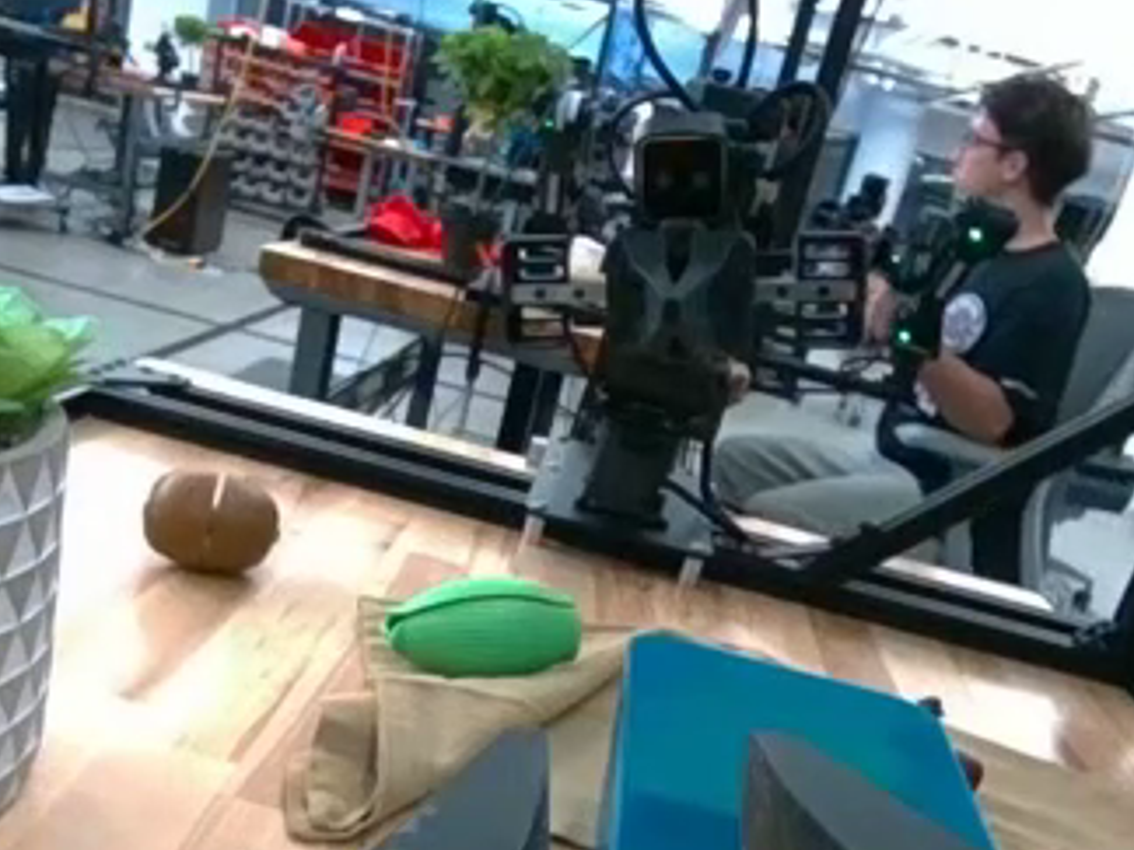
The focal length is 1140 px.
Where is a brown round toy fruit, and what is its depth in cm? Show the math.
Pixel: (208, 515)
Edge pixels: (145, 522), (278, 522)
Size in pixels = 278 − 145 = 133 px
Physical size ≈ 6.4 cm
Depth = focal length × physical size ÷ size in pixels = 1140 × 6.4 ÷ 133 = 54.9 cm
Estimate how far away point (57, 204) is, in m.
4.697
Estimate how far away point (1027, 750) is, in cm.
62.5
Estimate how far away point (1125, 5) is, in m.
3.724
